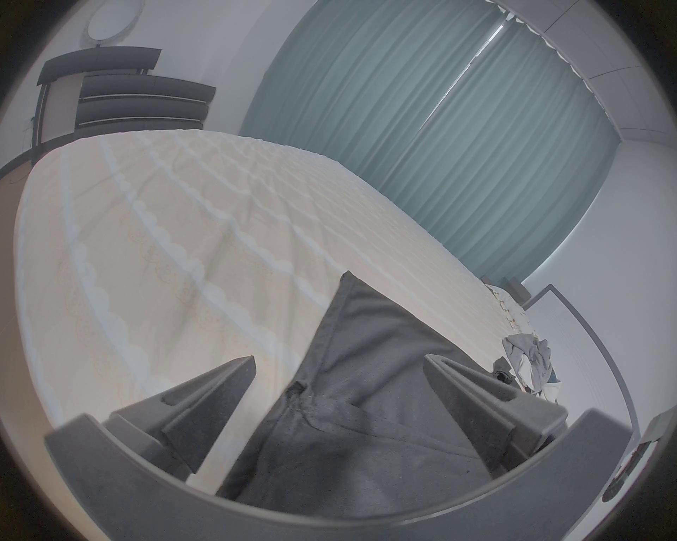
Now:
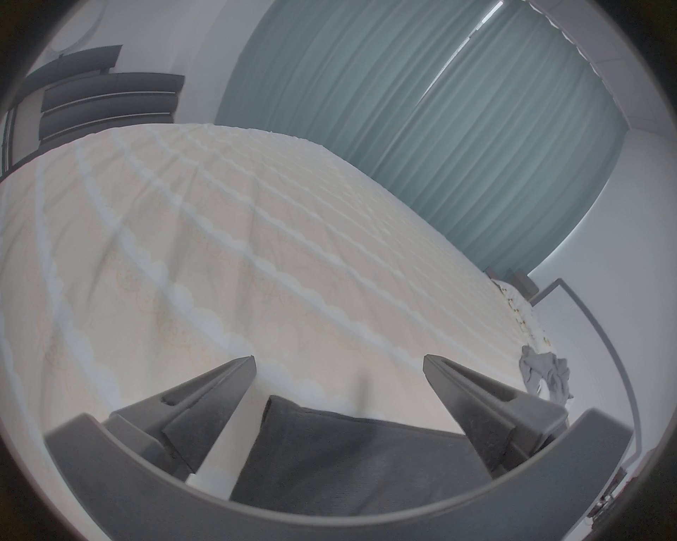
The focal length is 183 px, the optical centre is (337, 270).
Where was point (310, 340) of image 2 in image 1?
[355, 262]
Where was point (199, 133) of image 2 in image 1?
[258, 146]
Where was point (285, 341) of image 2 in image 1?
[344, 259]
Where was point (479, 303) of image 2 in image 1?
[466, 291]
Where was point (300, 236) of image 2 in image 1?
[341, 220]
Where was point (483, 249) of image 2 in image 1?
[479, 257]
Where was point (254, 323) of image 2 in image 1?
[330, 248]
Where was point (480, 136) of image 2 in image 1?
[476, 156]
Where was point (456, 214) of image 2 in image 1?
[454, 225]
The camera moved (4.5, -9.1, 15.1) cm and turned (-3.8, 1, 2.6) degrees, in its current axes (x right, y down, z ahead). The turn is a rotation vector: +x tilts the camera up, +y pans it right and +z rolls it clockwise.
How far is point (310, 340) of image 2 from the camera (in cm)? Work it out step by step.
In image 1: (355, 262)
Lens distortion: small
Corrected for the turn = (355, 262) rotated by (3.8, -1, -2.6) degrees = (351, 249)
Disparity in y = 249 - 340 = -91 px
Pixels from centre = 249 - 270 = -21 px
Depth = (focal length × move down - pixels from centre × move ahead) / disparity = (183 × (-9.1) - (-21) × 15.1) / (-91) = (-1665.3 - (-317.1)) / (-91) = -1348.2 / (-91) = 14.8 cm
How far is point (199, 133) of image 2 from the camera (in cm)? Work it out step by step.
In image 1: (258, 146)
Lens distortion: too large to triangulate
Estimated depth ≈ 29.5 cm
